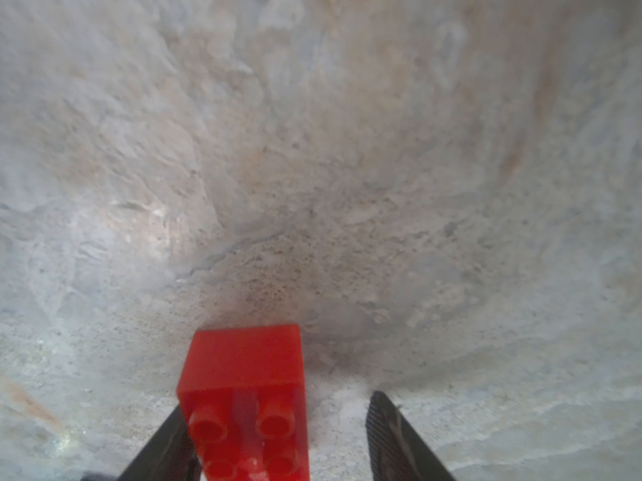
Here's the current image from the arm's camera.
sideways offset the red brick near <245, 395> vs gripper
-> 1.0 cm left
